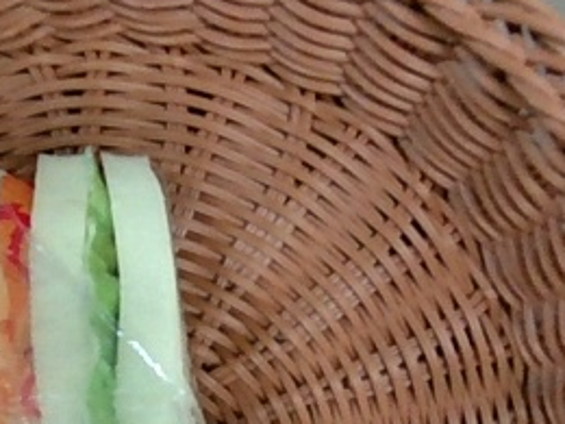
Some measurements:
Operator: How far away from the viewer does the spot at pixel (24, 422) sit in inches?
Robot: 5.9
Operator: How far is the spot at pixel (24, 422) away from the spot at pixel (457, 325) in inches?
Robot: 4.4
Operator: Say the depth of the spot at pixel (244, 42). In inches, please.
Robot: 8.1
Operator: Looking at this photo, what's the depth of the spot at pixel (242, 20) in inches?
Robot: 7.8
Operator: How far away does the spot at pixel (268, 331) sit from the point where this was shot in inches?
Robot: 8.5
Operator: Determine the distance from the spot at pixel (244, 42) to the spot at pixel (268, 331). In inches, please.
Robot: 2.8
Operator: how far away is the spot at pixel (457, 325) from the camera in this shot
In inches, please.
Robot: 8.4
